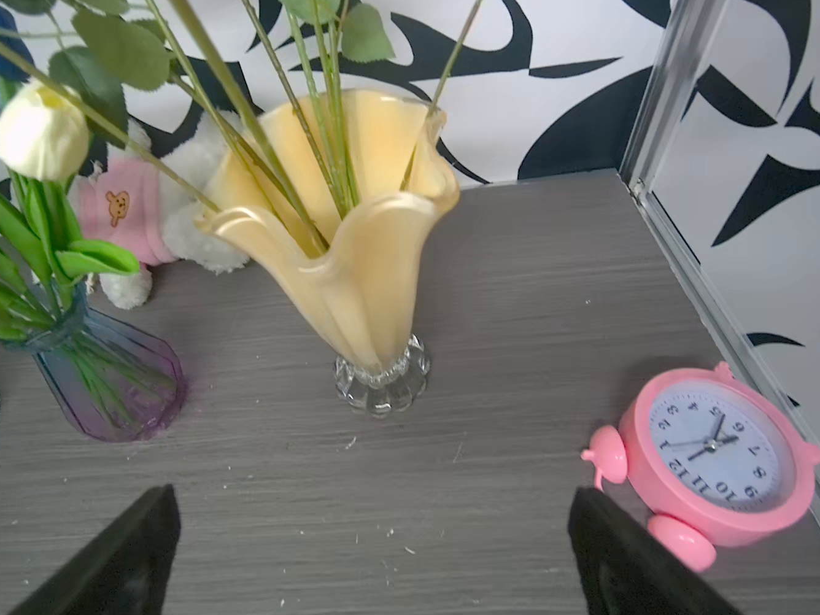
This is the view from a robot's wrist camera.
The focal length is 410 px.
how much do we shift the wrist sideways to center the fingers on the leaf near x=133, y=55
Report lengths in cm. 12.0 centimeters left.
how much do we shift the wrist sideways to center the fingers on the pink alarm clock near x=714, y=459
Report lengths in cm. 22.2 centimeters right.
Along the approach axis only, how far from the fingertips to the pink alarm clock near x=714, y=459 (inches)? Roughly 5.5 inches.
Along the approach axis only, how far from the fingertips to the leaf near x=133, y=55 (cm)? Roughly 14.6 centimeters.
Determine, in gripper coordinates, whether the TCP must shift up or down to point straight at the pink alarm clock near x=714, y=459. Down.
